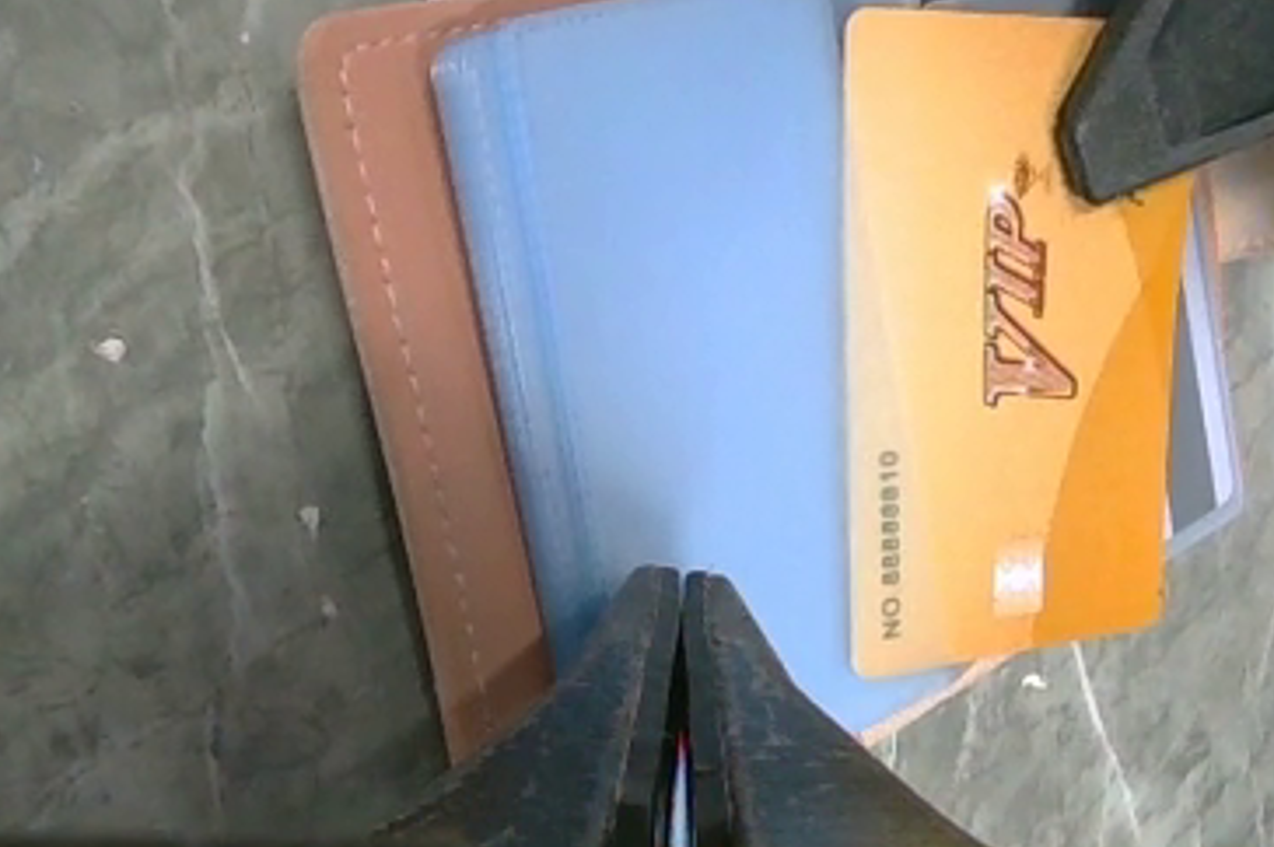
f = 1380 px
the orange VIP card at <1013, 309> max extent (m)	0.085
